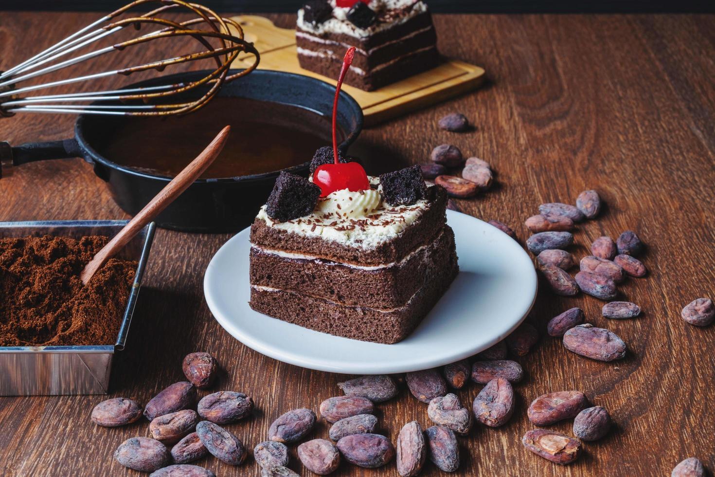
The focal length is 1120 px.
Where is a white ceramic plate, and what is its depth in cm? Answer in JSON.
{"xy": [430, 344], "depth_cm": 48.0}
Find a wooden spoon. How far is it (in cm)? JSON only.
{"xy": [156, 204], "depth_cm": 51.9}
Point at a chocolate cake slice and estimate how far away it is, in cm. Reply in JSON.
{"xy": [354, 263], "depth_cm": 48.4}
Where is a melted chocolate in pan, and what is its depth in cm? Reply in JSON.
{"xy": [198, 129], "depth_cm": 63.8}
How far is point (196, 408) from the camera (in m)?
0.476
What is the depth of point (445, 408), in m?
0.463
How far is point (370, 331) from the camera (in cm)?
49.1
